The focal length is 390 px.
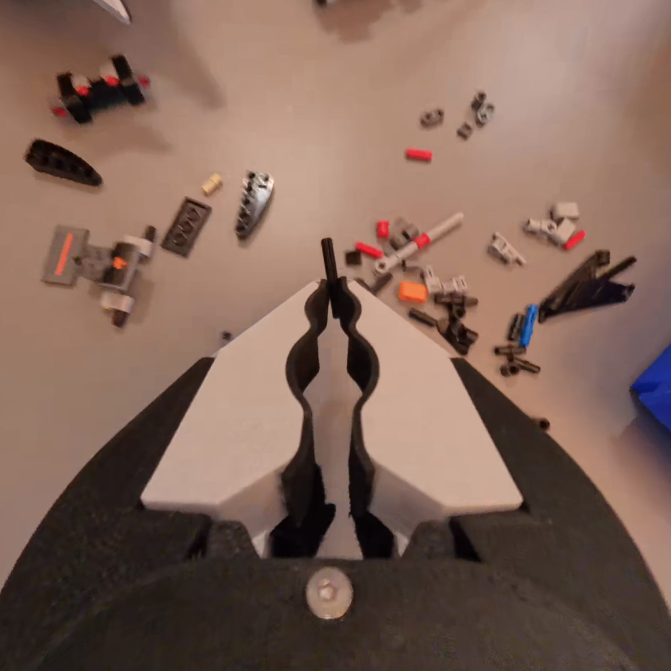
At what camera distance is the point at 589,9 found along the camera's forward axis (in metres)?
0.27

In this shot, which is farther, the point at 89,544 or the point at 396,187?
the point at 396,187

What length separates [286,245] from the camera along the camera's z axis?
221 mm

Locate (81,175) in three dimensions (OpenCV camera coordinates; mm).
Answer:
(-139, -88, 210)

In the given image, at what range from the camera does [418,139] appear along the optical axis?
9.39 inches

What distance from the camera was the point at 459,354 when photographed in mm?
219

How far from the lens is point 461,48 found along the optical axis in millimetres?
252

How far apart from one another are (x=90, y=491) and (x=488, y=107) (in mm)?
280

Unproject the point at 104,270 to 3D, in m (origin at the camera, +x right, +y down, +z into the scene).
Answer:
(-0.115, -0.033, 0.193)

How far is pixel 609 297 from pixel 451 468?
211 millimetres

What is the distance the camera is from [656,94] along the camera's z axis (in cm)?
25.7

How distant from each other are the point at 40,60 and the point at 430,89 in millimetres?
238

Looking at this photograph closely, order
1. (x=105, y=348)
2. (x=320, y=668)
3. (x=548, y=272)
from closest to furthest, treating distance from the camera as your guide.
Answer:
(x=320, y=668) → (x=105, y=348) → (x=548, y=272)

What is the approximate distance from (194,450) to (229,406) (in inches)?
0.46

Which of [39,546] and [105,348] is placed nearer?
[39,546]

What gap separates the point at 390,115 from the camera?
240 millimetres

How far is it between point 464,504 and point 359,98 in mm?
249

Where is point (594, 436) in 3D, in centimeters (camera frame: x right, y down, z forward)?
(14.0, 5.4, 21.6)

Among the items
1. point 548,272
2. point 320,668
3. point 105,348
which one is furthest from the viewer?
point 548,272

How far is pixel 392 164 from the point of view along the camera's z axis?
0.23m

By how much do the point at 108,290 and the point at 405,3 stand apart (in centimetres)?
26.4

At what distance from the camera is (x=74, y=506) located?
0.209 ft

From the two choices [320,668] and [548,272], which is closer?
[320,668]
